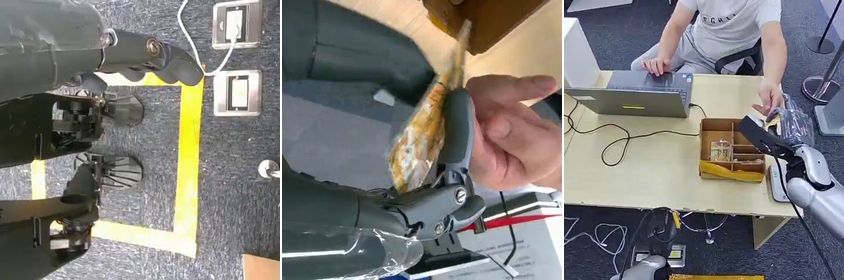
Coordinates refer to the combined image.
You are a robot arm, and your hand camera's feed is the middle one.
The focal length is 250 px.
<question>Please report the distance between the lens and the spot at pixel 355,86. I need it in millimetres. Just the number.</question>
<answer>1520</answer>
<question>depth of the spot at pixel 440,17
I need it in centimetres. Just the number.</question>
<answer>19.3</answer>
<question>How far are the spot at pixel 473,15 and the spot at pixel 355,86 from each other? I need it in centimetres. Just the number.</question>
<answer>139.7</answer>
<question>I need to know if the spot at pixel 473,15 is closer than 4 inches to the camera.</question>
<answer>nope</answer>
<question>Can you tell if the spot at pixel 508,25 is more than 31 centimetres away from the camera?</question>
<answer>nope</answer>
